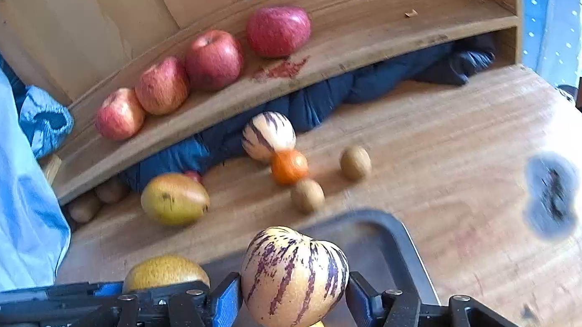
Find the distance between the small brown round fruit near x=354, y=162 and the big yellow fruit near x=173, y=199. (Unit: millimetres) I'd say 167 mm.
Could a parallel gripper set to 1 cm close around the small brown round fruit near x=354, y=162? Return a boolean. False
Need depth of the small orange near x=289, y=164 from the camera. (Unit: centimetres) Depth: 27.5 cm.
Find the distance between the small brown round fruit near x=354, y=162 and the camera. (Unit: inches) Around 10.0 in.
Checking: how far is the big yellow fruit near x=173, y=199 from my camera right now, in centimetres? I'd estimate 27.7 cm.
